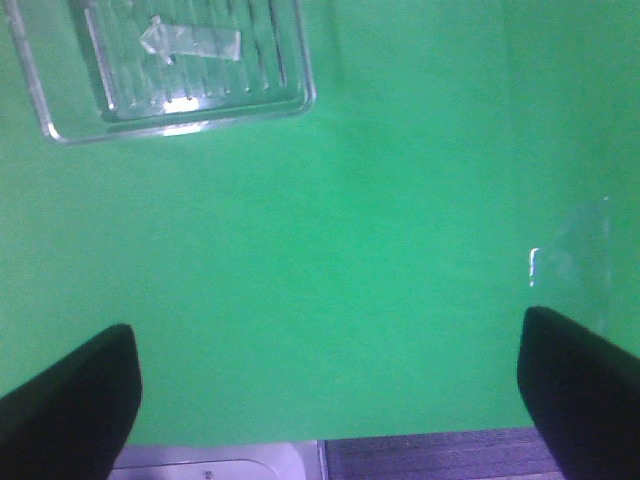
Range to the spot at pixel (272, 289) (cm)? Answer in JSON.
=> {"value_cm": 31.7}
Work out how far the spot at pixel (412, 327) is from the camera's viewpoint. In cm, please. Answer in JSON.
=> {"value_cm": 32.2}
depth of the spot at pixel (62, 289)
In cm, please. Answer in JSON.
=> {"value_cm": 32.1}
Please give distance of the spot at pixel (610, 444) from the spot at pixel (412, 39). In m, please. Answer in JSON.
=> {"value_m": 0.232}
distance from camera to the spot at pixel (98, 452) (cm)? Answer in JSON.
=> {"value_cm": 10.0}
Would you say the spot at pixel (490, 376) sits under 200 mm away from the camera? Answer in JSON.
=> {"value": false}
